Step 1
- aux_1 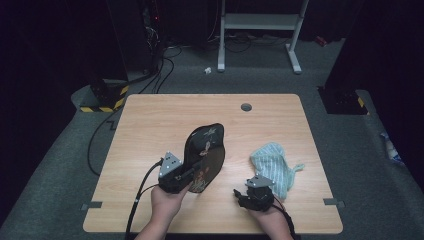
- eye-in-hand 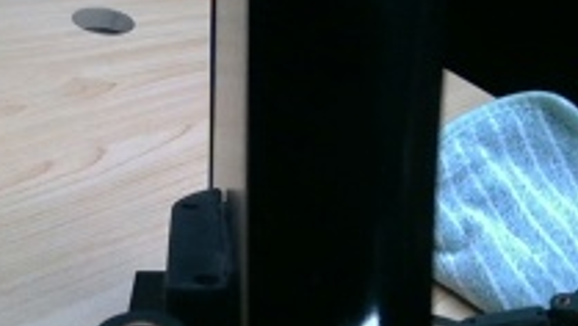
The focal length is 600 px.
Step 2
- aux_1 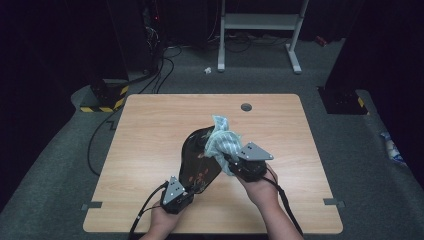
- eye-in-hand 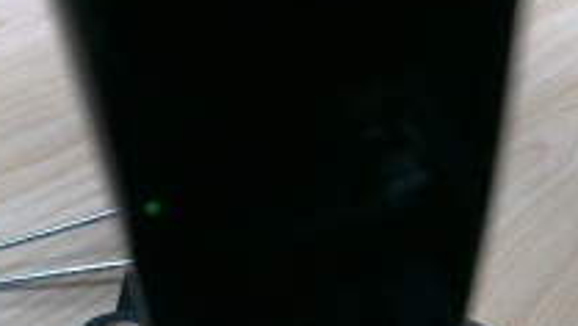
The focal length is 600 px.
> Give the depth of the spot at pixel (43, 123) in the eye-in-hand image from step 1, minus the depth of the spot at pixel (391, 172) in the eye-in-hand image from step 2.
29.0 cm.
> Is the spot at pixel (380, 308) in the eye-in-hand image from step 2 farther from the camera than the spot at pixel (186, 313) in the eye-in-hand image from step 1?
No.
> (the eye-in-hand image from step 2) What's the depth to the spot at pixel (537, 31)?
Approx. 33.8 cm.
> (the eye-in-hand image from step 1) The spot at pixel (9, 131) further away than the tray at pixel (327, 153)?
Yes.
